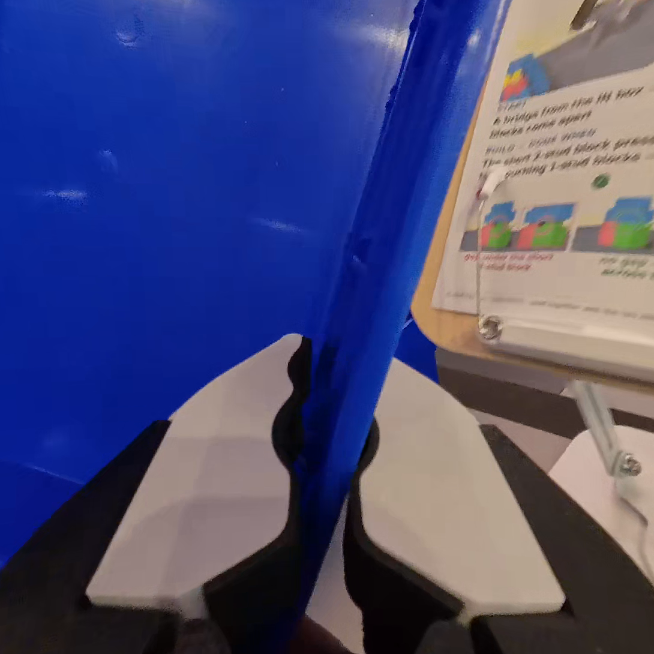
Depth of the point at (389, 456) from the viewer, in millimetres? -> 86
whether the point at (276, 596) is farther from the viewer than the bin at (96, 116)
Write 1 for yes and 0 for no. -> 0
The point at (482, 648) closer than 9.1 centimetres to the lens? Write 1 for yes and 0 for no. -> 1
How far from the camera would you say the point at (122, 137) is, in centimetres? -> 17.5
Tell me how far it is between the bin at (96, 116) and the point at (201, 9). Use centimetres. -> 5.0
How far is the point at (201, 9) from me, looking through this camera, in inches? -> 6.6
